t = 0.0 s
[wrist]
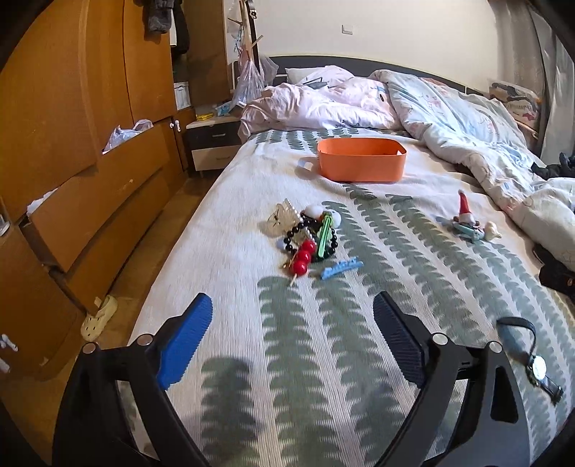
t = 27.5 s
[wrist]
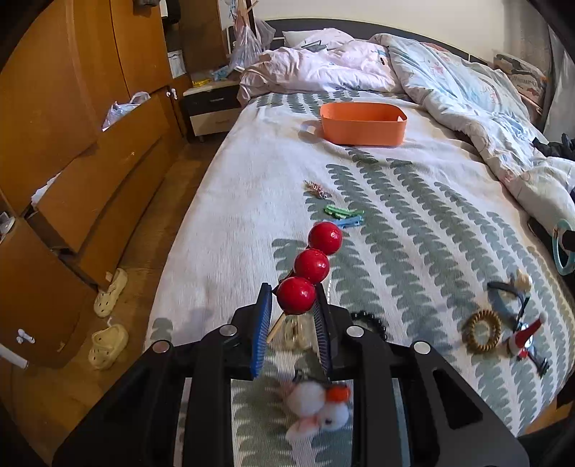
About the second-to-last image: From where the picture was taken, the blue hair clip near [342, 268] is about 26.5 centimeters away.
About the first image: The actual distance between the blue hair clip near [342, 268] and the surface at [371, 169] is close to 25.9 centimeters.
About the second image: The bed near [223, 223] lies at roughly 31.6 centimeters from the camera.
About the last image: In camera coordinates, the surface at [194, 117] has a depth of 133.1 centimeters.
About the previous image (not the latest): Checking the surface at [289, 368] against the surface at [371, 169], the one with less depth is the surface at [289, 368].
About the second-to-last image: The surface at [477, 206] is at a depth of 35.5 centimeters.
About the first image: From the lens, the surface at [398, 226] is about 33.3 centimeters away.
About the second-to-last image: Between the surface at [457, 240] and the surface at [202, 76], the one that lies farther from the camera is the surface at [202, 76].
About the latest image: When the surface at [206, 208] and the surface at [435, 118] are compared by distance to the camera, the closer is the surface at [206, 208].
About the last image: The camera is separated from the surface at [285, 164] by 40.1 centimeters.
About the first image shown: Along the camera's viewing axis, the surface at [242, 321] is 21.1 centimeters out.
